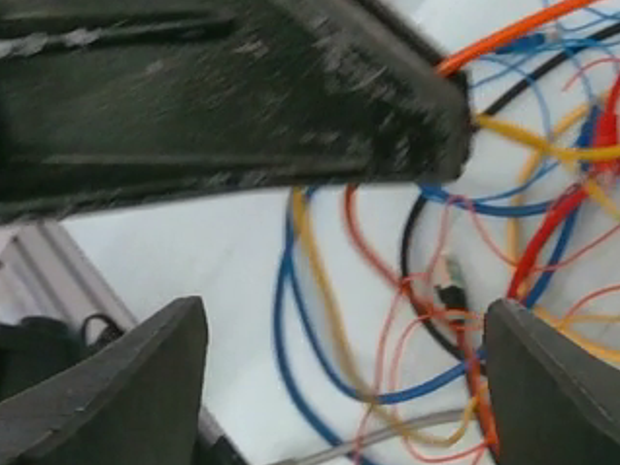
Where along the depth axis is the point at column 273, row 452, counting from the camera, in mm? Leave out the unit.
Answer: 481
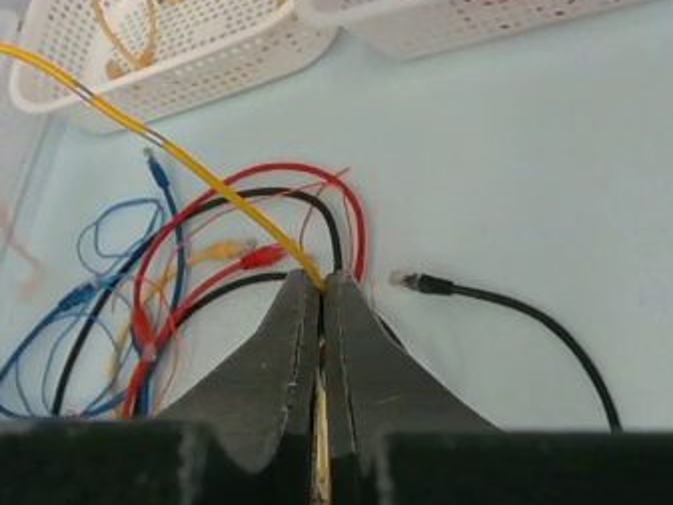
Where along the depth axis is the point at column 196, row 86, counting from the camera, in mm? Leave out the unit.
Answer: 687
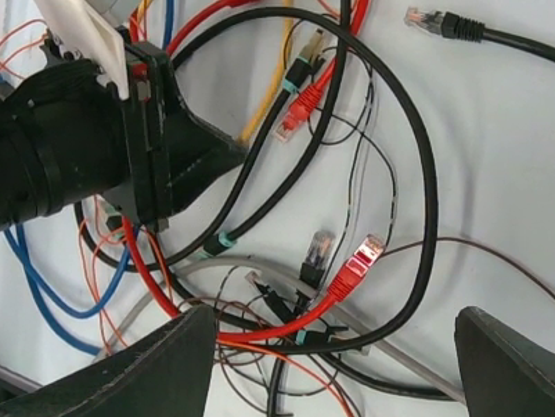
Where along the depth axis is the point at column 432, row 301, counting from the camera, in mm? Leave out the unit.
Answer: 298
